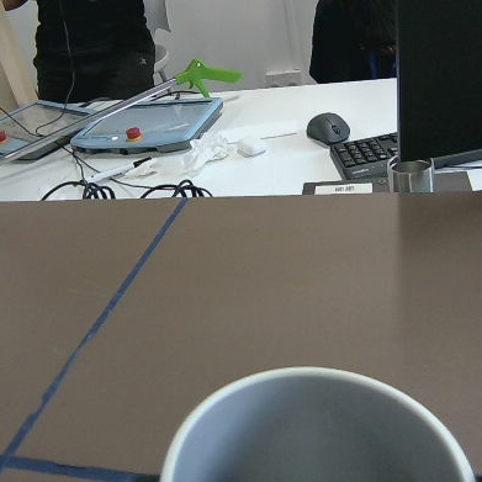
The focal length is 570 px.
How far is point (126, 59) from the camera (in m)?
1.774
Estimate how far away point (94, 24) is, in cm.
176.6
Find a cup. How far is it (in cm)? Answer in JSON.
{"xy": [306, 424], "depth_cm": 16.8}
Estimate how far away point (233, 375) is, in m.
0.490
